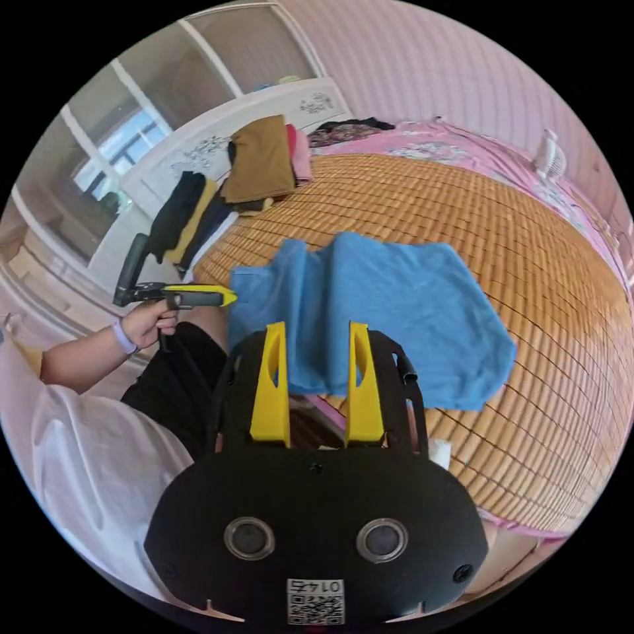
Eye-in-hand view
Q1. camera to pixel (x=399, y=411) distance pls
Use cm. Round it. Spell it out.
A1. Six centimetres

Q2. Work out how far pixel (x=216, y=210) is from the camera's viewpoint. Use cm. Round it. Spell it out.
A2. Fifty-two centimetres

Q3. distance camera pixel (x=249, y=174)
Use cm. Round it. Spell it out.
A3. Forty-five centimetres

